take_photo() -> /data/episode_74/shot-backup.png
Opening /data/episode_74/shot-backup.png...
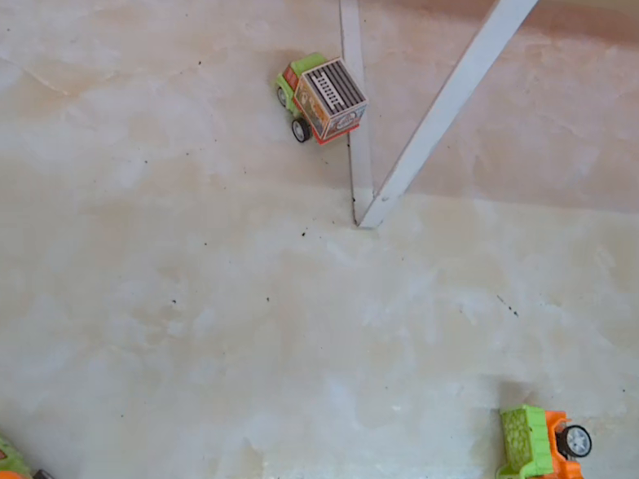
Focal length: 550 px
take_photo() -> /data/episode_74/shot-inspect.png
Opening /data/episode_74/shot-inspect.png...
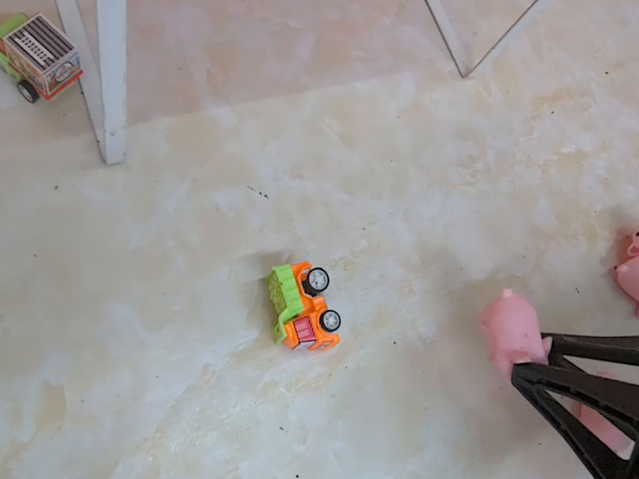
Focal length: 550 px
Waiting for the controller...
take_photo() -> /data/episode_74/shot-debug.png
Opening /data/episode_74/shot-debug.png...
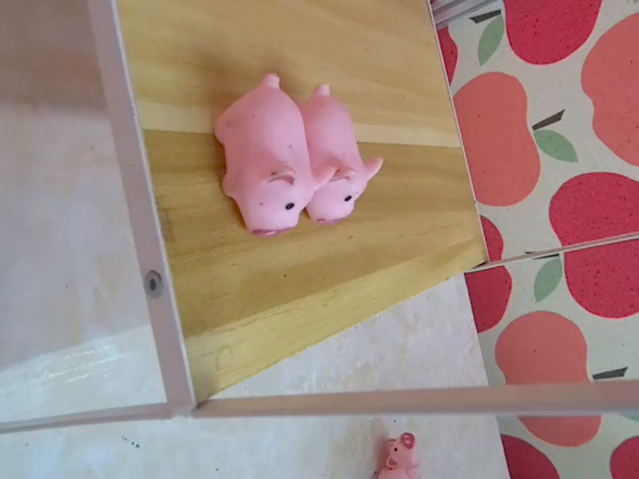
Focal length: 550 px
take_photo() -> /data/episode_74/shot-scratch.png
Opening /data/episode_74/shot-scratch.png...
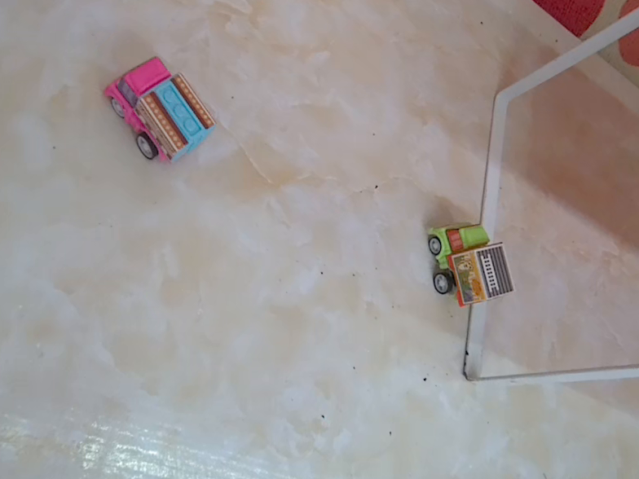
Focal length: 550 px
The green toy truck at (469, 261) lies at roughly 32.9 cm from the camera.
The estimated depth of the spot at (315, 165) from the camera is 32.1 cm.
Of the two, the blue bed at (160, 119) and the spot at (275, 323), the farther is the spot at (275, 323).
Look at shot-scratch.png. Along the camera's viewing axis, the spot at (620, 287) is 45.7 cm out.
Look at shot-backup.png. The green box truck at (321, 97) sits 27.8 cm from the camera.
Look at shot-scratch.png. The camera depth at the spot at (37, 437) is 22.1 cm.
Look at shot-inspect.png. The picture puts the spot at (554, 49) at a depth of 48.9 cm.
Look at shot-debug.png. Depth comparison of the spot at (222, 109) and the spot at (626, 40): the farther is the spot at (626, 40).
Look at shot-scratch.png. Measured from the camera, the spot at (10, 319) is 22.3 cm away.
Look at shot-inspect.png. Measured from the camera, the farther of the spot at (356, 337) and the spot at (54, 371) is the spot at (356, 337).
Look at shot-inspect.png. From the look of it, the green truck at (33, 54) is 28.2 cm from the camera.
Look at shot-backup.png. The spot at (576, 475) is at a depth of 24.9 cm.
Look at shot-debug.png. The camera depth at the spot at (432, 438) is 63.6 cm.
